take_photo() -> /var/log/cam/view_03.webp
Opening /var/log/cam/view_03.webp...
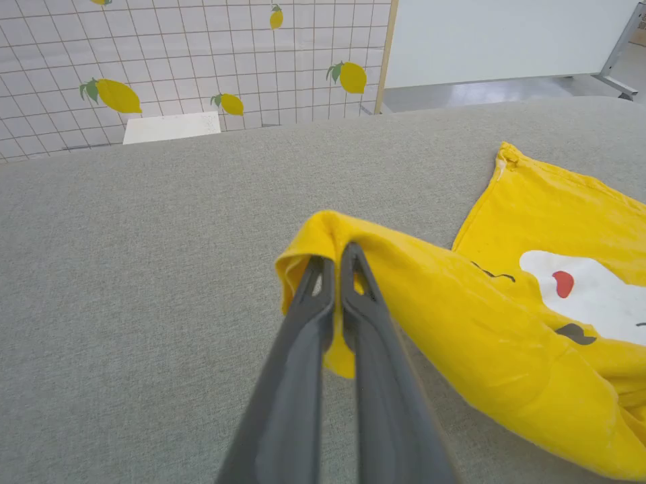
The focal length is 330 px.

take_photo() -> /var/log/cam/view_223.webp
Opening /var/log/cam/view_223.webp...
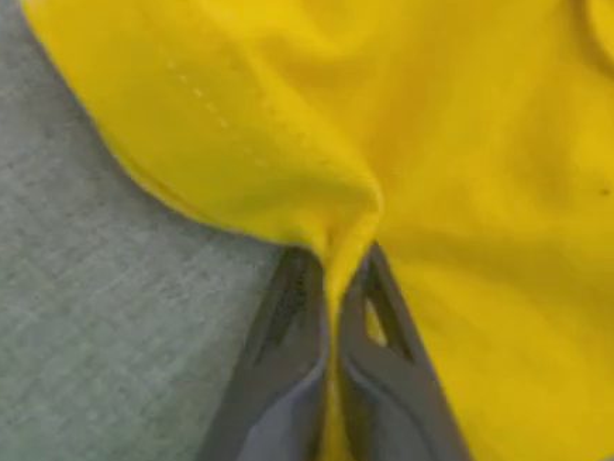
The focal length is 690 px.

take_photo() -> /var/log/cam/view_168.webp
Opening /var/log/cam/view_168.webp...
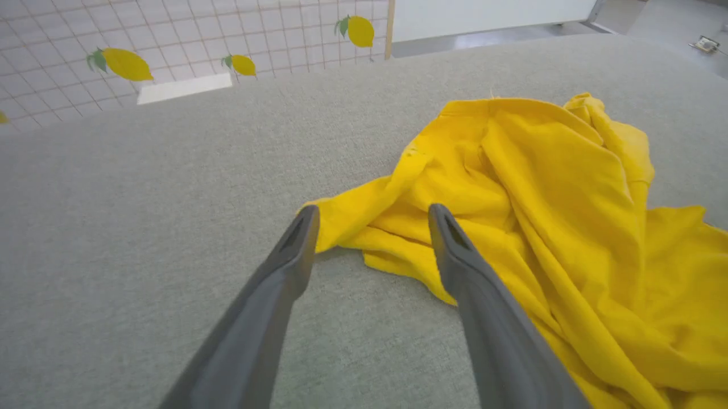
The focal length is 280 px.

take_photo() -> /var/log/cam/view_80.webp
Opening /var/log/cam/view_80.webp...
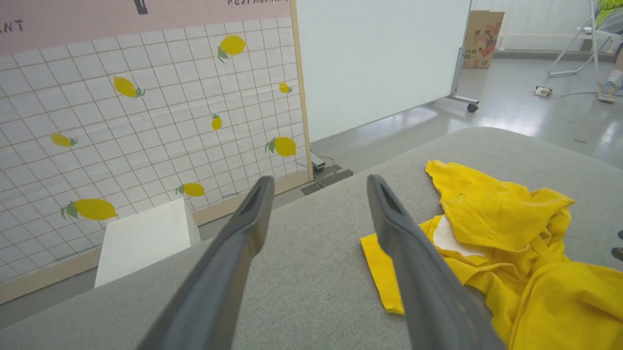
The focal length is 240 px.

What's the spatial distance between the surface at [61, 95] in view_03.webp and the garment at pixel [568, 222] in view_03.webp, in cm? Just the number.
90.8
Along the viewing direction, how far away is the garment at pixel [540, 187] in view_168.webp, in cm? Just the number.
16.9
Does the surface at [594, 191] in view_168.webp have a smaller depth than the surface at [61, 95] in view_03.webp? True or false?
true
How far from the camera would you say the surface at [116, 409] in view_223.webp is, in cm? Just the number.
7.8
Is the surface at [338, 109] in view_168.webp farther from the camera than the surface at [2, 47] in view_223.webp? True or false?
true
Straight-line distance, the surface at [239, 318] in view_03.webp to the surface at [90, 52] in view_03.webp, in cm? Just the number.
71.0
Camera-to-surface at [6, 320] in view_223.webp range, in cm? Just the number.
7.6
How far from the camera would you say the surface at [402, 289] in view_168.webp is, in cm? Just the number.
16.4
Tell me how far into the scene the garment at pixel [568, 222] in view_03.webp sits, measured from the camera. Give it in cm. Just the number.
29.7
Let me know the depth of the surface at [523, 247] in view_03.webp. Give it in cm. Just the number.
27.6
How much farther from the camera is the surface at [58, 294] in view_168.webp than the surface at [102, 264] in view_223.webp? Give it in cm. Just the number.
6.9
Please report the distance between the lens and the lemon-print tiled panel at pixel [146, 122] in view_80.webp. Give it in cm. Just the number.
57.4
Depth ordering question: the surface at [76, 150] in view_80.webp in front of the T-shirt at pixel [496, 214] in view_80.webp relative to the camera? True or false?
false
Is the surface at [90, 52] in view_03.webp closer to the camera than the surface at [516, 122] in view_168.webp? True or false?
false
